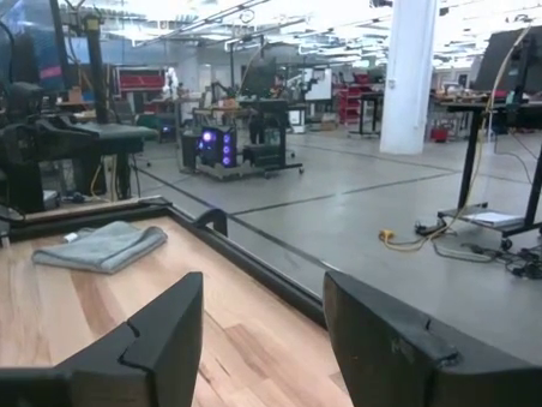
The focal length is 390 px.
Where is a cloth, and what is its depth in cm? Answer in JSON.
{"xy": [107, 247], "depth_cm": 62.6}
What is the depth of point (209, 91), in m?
5.07
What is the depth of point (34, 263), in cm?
61.2
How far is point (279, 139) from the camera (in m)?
4.94
